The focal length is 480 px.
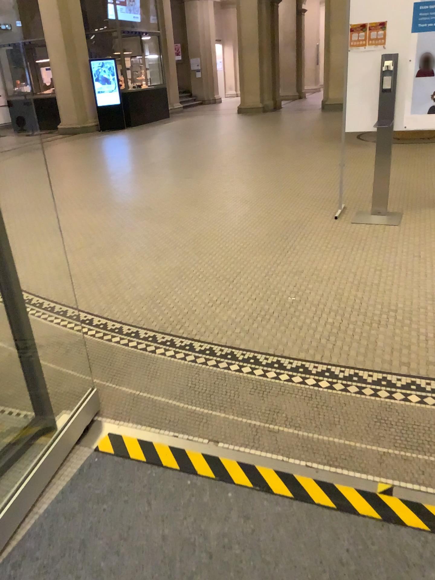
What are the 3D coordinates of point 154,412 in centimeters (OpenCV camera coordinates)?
(-27, 56, 208)

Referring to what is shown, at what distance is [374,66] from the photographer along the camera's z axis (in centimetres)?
400

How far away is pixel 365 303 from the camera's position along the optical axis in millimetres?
2850

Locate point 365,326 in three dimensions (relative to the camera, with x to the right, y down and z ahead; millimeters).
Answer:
(808, 232, 2615)

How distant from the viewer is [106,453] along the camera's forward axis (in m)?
1.87

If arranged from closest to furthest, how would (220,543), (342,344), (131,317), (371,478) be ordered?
1. (220,543)
2. (371,478)
3. (342,344)
4. (131,317)

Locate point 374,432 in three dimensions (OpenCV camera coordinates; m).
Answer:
(0.61, 0.58, 1.87)

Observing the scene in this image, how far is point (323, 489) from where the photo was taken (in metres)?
1.63

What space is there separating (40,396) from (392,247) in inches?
109

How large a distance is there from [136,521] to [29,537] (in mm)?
341

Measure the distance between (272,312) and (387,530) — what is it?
1496 mm

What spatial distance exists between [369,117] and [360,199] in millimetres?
904

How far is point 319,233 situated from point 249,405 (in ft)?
7.71

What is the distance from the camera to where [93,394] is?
2092mm

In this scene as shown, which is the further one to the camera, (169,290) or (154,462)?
(169,290)

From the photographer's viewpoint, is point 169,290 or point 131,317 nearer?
point 131,317

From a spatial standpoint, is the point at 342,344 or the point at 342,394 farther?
the point at 342,344

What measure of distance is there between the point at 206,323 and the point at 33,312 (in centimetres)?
117

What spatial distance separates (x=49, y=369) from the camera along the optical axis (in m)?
2.47

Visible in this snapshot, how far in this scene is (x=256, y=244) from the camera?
393cm

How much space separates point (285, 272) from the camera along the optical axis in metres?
3.37

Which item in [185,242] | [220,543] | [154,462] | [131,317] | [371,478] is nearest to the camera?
[220,543]

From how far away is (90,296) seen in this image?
323 centimetres
